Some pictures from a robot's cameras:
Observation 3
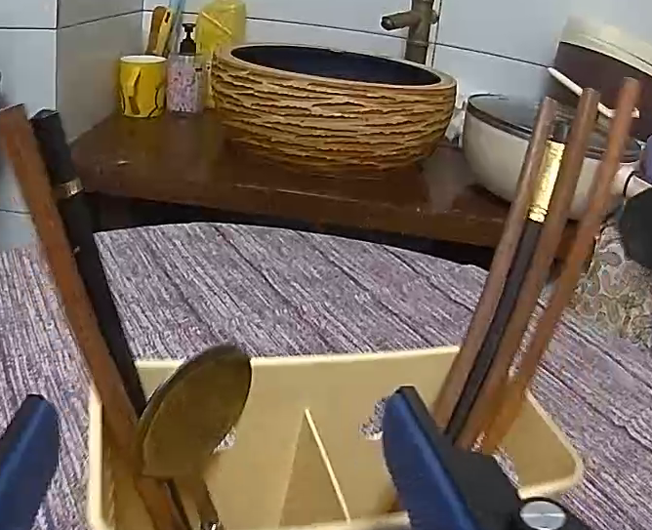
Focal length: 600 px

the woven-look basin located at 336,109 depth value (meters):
0.75
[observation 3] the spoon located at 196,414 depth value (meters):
0.16
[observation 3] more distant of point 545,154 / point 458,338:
point 458,338
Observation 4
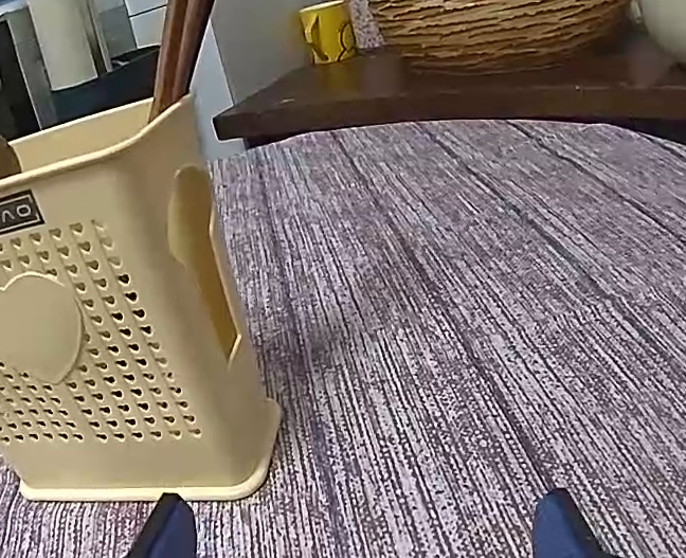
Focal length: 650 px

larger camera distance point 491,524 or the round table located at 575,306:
round table located at 575,306
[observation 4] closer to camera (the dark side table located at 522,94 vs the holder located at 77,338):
holder
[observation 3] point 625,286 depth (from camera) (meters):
0.81
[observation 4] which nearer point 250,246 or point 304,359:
point 304,359
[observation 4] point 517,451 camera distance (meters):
0.25
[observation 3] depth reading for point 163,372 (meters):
0.18
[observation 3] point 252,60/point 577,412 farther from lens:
point 252,60
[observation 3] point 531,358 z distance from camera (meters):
0.19
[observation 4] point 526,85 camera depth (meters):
0.72
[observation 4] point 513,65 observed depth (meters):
0.77
